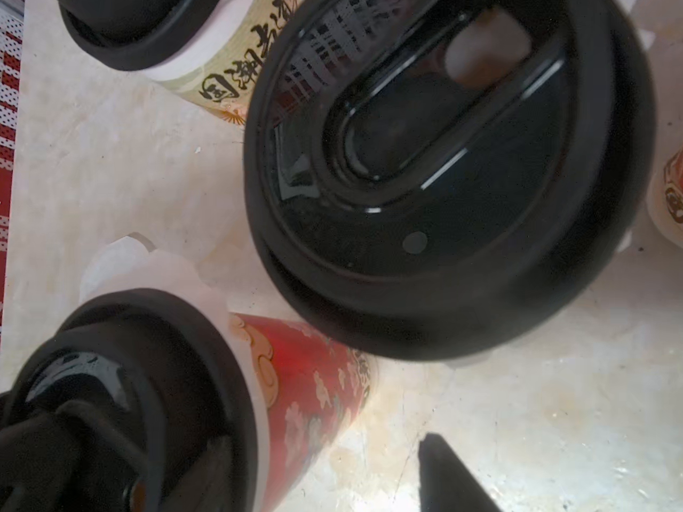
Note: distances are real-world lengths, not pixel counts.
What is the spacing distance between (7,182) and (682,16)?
65.7 centimetres

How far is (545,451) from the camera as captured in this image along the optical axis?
203mm

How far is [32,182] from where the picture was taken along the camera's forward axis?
0.393m

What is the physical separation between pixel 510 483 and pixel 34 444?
0.224 m

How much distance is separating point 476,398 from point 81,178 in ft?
1.358

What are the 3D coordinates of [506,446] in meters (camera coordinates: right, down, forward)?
(0.095, 0.102, 0.209)

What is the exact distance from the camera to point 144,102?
34.6 centimetres

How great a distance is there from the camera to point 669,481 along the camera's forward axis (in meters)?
0.185

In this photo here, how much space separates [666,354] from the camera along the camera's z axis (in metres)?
0.192

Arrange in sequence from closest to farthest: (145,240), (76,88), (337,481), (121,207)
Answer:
(337,481), (145,240), (121,207), (76,88)

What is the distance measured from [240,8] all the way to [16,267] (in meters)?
0.420

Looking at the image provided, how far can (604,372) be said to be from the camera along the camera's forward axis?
0.655ft

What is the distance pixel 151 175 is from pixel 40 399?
0.937ft

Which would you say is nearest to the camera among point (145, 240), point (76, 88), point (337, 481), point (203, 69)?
point (203, 69)

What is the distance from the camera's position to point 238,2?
5.37 inches

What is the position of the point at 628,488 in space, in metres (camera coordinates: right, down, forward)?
(0.147, 0.112, 0.190)

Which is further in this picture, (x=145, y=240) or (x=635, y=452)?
(x=145, y=240)

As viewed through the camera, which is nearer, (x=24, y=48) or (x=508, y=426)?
(x=508, y=426)

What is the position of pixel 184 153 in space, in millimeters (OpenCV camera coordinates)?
(-143, -86, 320)

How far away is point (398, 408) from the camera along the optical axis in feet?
0.758

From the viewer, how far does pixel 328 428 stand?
14.4 centimetres

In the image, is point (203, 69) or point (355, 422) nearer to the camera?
point (203, 69)
